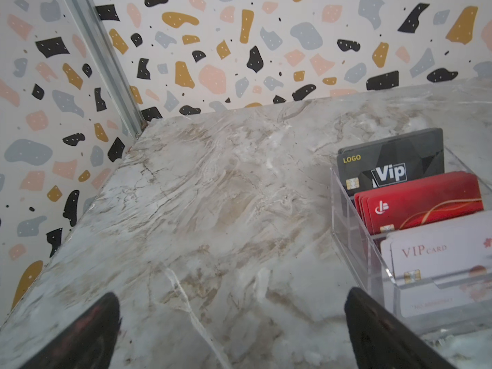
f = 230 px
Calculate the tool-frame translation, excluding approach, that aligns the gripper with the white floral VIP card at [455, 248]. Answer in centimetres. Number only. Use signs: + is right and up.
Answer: 15.7, -2.6
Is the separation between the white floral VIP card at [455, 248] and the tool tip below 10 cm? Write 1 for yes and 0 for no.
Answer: 0
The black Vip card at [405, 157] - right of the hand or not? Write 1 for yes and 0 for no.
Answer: 1
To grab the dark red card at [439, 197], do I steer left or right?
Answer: right
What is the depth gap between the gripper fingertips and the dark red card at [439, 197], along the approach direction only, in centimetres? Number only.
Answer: 8.8
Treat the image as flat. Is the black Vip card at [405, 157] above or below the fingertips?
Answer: above
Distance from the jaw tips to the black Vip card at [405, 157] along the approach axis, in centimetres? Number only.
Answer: 12.2
